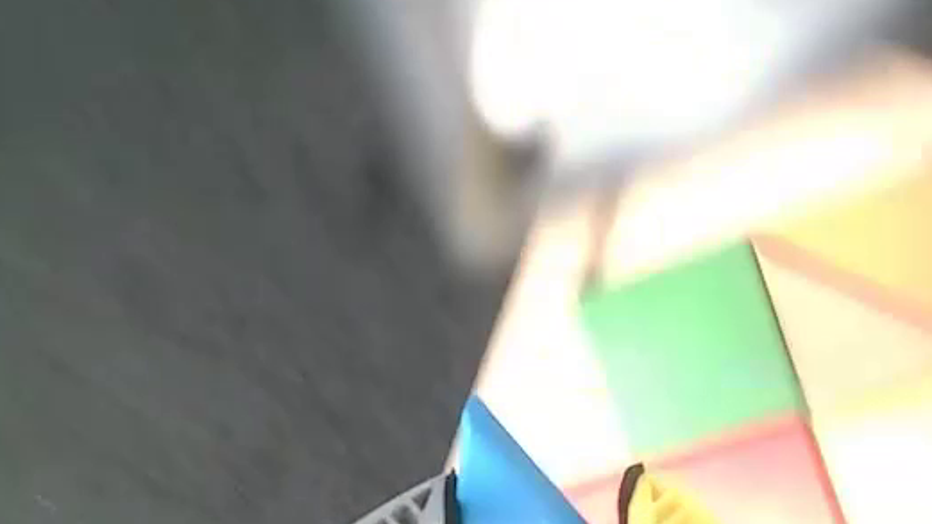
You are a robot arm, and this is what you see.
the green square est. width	3.4 centimeters.
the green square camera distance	16.0 centimeters.
